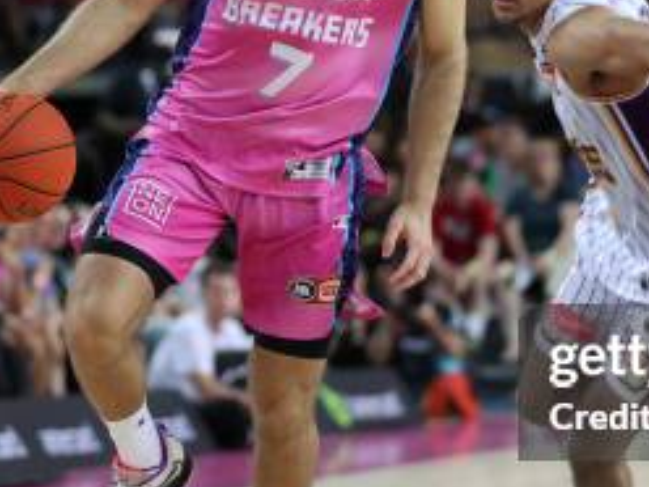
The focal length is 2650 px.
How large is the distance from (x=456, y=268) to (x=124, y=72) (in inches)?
115

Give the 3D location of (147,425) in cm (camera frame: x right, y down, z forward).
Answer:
(-47, 48, 709)

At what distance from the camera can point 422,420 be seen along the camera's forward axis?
19.1 meters

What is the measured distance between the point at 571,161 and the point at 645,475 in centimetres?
717

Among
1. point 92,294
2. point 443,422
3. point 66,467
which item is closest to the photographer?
point 92,294

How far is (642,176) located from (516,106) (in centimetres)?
1493

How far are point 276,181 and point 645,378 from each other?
4.70 feet

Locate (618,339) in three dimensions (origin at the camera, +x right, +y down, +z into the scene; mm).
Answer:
(872, 283, 7846)

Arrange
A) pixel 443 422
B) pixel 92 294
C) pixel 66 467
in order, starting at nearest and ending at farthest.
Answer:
pixel 92 294
pixel 66 467
pixel 443 422

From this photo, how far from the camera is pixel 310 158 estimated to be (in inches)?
277

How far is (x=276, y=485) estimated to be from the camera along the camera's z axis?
23.6 feet

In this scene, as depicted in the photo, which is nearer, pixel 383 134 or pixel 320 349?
pixel 320 349

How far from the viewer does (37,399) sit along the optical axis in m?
15.3

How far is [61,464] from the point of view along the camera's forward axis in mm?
15145

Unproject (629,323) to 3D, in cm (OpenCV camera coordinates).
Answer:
(90, 24, 784)

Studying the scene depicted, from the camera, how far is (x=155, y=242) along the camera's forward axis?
22.5 ft

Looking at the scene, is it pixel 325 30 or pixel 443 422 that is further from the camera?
pixel 443 422

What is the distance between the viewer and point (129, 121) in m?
19.2

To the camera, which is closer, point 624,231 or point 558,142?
point 624,231

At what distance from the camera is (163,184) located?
273 inches

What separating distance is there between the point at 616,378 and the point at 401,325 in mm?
11966

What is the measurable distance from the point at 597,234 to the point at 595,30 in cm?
94

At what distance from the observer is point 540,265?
19494 millimetres
